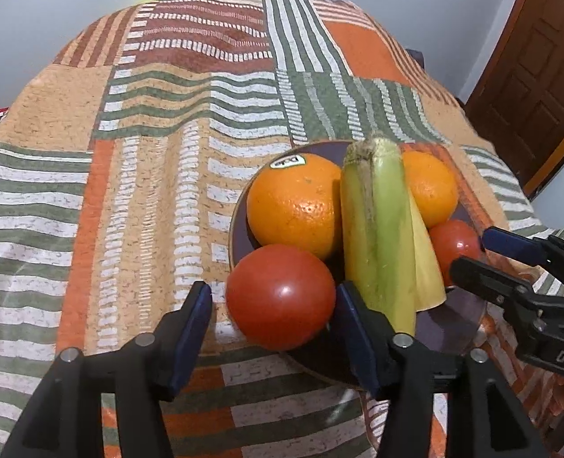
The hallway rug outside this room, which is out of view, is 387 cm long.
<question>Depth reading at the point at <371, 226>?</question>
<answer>About 11 cm from the camera.</answer>
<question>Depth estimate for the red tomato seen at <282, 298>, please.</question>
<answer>Depth: 10 cm.</answer>
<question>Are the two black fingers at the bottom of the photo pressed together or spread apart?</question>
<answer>They are spread apart.</answer>
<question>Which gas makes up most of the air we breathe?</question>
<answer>Nitrogen makes up most of the air we breathe.</answer>
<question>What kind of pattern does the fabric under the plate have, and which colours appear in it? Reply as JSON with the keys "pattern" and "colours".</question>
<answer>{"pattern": "patchwork of stripes", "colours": ["green", "white", "orange", "tan", "brown"]}</answer>
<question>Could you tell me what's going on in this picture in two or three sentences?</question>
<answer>A dark round plate holding orange fruits, round red items and a long green piece that looks like corn in its husk sits on a patterned fabric. Black gripper fingers reach in from the bottom and the right side. Part of a brown door and a pale wall show in the background.</answer>
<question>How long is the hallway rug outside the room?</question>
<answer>The hallway rug is 387 cm long.</answer>
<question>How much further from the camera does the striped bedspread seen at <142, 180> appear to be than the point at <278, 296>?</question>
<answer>By about 10 cm.</answer>
